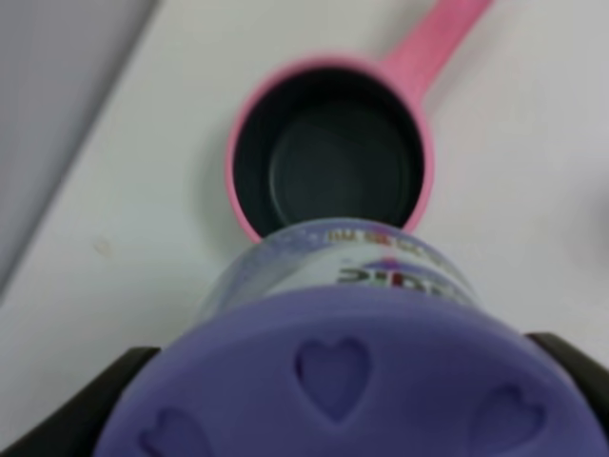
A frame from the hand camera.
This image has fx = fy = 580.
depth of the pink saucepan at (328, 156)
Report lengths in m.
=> 0.307 m
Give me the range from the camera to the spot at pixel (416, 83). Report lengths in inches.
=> 11.3 in
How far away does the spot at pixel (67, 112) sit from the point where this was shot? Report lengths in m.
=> 0.343 m
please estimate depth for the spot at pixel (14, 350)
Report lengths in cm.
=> 33.8 cm
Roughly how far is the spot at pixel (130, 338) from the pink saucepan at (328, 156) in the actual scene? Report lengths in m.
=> 0.150 m
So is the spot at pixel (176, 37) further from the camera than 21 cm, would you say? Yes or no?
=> yes
